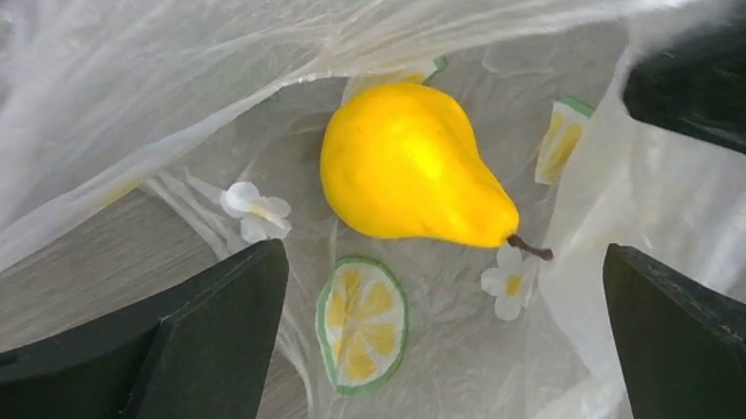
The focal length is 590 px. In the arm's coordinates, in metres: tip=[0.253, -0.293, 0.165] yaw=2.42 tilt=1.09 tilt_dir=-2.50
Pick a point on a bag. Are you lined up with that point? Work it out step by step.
Bag: at (30, 149)
Going straight down, the gripper lands at: (330, 273)
Gap right in the image ≈ -0.129 m
Gap up in the image ≈ 0.049 m
Image right, in the arm's axes = (cos(yaw), sin(yaw)) = (cos(2.42), sin(2.42)) = (-0.751, 0.661)
Image up, in the arm's axes = (-sin(yaw), cos(yaw)) = (-0.661, -0.751)
Move = gap right × image right + gap up × image up = -0.129 × (-0.751, 0.661) + 0.049 × (-0.661, -0.751) = (0.064, -0.122) m
Goal = tip + move = (0.253, -0.293) + (0.064, -0.122) = (0.317, -0.415) m
Distance to move = √(0.064² + (-0.122)²) = 0.138 m
Lined up (within 0.02 m)? 0.138 ≥ 0.02, so no
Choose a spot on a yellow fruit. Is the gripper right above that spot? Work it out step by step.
Yellow fruit: at (412, 187)
Going straight down, the gripper lands at: (330, 273)
Gap right in the image ≈ 0.021 m
Gap up in the image ≈ 0.034 m
Image right, in the arm's axes = (cos(yaw), sin(yaw)) = (cos(2.42), sin(2.42)) = (-0.751, 0.661)
Image up, in the arm's axes = (-sin(yaw), cos(yaw)) = (-0.661, -0.751)
Move = gap right × image right + gap up × image up = 0.021 × (-0.751, 0.661) + 0.034 × (-0.661, -0.751) = (-0.038, -0.012) m
Goal = tip + move = (0.253, -0.293) + (-0.038, -0.012) = (0.215, -0.305) m
Distance to move = √((-0.038)² + (-0.012)²) = 0.040 m
Lined up (within 0.02 m)? 0.040 ≥ 0.02, so no
